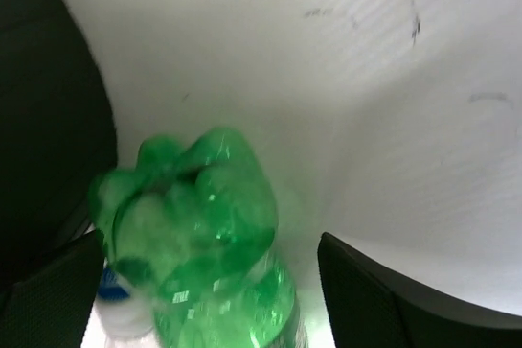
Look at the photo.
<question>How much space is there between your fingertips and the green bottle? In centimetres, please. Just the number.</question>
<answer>3.9</answer>
